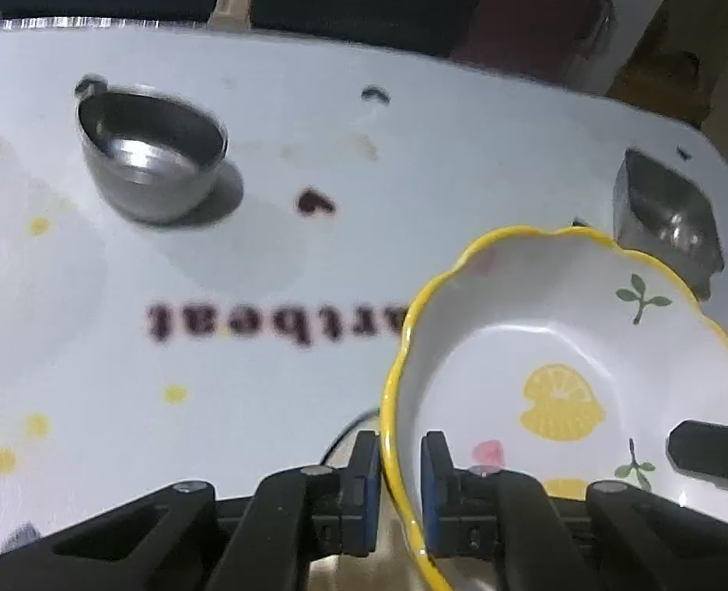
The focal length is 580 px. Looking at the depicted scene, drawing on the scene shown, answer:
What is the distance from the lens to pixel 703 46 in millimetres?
2441

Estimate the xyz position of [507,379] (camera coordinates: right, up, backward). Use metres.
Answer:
(0.049, -0.029, -0.194)

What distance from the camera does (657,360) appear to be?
8.08 inches

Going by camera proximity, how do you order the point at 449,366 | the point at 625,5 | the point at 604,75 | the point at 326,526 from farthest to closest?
the point at 604,75 > the point at 625,5 > the point at 449,366 > the point at 326,526

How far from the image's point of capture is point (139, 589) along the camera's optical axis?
0.203 ft

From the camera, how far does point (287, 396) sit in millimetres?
302

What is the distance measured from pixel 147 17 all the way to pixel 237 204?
24.19 inches

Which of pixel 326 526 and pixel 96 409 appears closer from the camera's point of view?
pixel 326 526

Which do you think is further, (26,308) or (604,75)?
(604,75)

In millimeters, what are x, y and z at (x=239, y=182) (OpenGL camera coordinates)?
(-87, 78, -394)

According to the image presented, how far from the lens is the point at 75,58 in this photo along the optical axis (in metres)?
0.43

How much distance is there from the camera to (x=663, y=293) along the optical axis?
0.660 ft

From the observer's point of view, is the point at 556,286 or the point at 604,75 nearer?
the point at 556,286

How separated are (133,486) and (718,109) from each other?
3.11 m

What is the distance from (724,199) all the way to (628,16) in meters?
1.88

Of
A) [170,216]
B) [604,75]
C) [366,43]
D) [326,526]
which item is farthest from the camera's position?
[604,75]

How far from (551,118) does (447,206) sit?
0.24 meters

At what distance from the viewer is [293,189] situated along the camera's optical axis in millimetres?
404

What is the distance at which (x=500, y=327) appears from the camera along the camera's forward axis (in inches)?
7.96

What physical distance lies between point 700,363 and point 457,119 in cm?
38.4

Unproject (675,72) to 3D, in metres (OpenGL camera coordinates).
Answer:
(1.582, 1.169, -2.534)

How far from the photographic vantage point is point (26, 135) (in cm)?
36.5

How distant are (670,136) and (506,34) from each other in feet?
4.41
